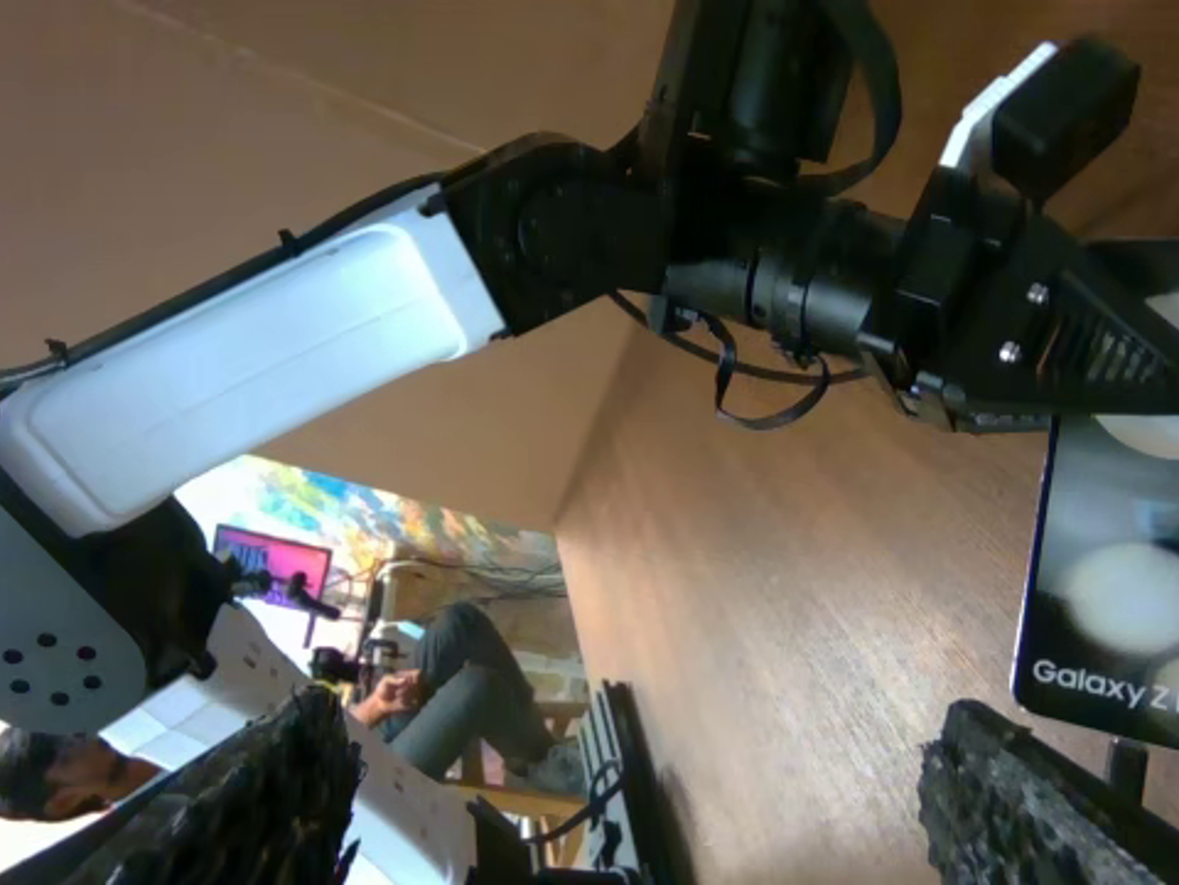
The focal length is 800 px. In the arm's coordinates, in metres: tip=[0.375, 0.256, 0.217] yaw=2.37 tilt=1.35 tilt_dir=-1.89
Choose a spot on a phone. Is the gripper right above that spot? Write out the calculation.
Phone: at (1172, 500)
Spot straight below the gripper: right of the image
Gap right in the image ≈ -0.035 m
Gap up in the image ≈ 0.116 m
Image right, in the arm's axes = (cos(yaw), sin(yaw)) = (cos(2.37), sin(2.37)) = (-0.717, 0.697)
Image up, in the arm's axes = (-sin(yaw), cos(yaw)) = (-0.697, -0.717)
Move = gap right × image right + gap up × image up = -0.035 × (-0.717, 0.697) + 0.116 × (-0.697, -0.717) = (-0.056, -0.108) m
New position = tip + move = (0.375, 0.256) + (-0.056, -0.108) = (0.319, 0.148) m
Length of the move = √((-0.056)² + (-0.108)²) = 0.122 m
Lined up (within 0.02 m)? 0.122 ≥ 0.02, so no
